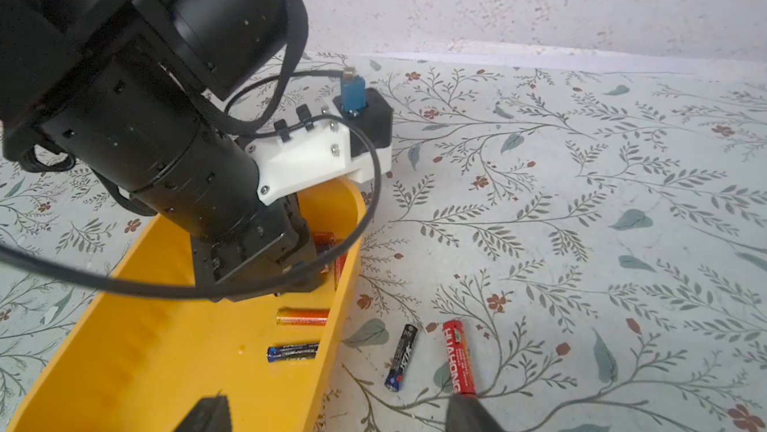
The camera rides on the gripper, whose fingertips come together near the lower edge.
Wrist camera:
**Robot, how far are your fingertips from the red battery @ (454, 327)? Reply in plain English.**
Straight-line range from the fingertips to the red battery @ (454, 327): 0.187 metres.

**What's the horizontal offset of the orange battery @ (289, 315) from the tool tip in this view? Use a full sentence.**
The sideways correction needed to align the end effector with the orange battery @ (289, 315) is 0.037 metres left.

**What is the distance between the camera and the orange battery @ (289, 315)? Use a full sentence.**
Measured from the camera, the orange battery @ (289, 315) is 0.291 metres away.

